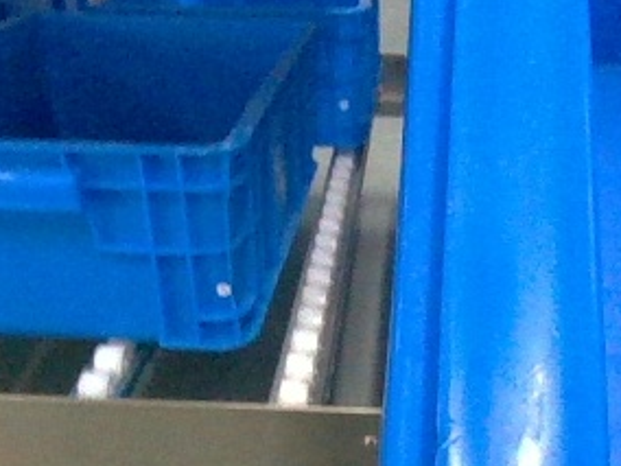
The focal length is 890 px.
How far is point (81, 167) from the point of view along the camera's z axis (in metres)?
0.626

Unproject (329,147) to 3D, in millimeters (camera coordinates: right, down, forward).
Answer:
(25, -103, 1120)

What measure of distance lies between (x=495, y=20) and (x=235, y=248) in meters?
0.558

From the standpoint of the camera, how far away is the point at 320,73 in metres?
1.039

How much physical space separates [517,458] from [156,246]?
0.589 metres

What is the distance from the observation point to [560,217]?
8.8cm

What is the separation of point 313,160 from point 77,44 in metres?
0.284

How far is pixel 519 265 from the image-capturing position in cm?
8.6

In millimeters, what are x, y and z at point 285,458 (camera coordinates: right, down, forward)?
(-18, 160, 617)

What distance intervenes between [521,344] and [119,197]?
57.4 centimetres

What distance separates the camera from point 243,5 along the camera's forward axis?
4.617 ft

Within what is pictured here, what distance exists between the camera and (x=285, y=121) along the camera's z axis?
815mm

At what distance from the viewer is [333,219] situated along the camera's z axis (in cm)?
91.9

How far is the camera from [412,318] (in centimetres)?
9.0

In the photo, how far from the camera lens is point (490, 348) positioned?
0.268 ft

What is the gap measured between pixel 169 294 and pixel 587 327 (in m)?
0.604

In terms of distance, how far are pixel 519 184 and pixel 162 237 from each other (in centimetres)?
57.0

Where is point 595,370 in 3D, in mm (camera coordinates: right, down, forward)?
(27, 13, 80)
